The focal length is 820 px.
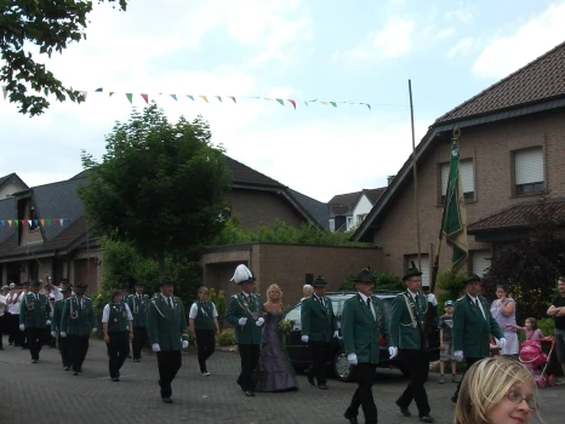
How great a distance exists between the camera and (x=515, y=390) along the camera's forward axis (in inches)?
117

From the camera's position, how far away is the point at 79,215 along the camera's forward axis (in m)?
39.0

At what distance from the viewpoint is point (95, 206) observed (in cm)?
2319

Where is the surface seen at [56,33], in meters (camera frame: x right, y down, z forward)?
(-3.06, -2.41, 11.07)

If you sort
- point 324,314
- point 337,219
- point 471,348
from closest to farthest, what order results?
point 471,348 → point 324,314 → point 337,219

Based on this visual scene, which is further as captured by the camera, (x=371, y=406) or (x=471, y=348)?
(x=471, y=348)

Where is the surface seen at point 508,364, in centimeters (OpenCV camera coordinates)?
(85, 58, 311)

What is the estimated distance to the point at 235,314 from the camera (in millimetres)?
14264

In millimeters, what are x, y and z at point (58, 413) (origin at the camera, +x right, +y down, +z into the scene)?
(-3301, 2977, 11788)

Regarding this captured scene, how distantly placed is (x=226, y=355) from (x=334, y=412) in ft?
33.9

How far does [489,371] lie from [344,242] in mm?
28192

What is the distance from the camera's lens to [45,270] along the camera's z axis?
129ft

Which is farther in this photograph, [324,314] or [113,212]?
[113,212]

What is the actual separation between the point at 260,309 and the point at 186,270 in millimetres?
13208

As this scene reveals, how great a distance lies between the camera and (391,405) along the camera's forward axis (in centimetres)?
1245

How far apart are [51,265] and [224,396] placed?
26983 mm

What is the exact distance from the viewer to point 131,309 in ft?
65.3

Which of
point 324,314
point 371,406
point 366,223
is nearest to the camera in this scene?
point 371,406

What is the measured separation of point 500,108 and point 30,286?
48.8ft

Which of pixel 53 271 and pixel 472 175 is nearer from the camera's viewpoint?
pixel 472 175

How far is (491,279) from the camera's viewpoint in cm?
1858

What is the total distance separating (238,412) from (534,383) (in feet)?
30.3

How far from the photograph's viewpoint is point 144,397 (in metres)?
13.5
